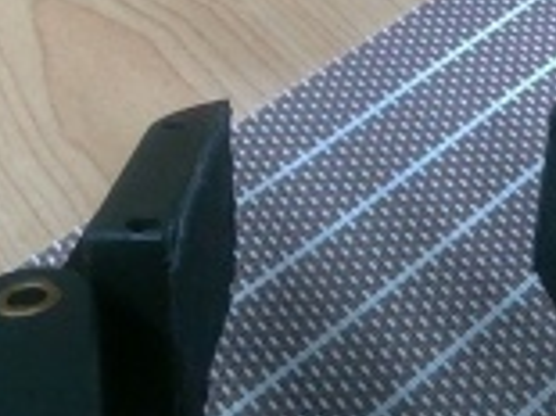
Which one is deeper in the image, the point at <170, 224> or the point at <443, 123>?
the point at <443, 123>
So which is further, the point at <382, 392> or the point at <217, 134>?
the point at <382, 392>
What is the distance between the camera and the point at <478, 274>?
~12 centimetres
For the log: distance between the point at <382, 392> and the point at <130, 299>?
~5 centimetres
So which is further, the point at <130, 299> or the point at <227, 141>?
the point at <227, 141>
